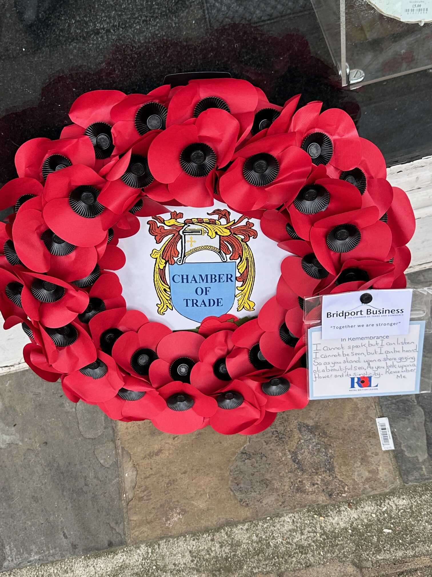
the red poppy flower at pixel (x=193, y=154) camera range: 50.1 centimeters
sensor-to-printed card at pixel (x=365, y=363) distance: 56.2 centimeters
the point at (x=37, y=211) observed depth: 53.0 centimeters
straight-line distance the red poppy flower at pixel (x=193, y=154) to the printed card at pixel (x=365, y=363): 27.0 centimeters
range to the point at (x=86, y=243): 53.0 centimeters
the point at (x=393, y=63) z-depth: 58.8 centimeters
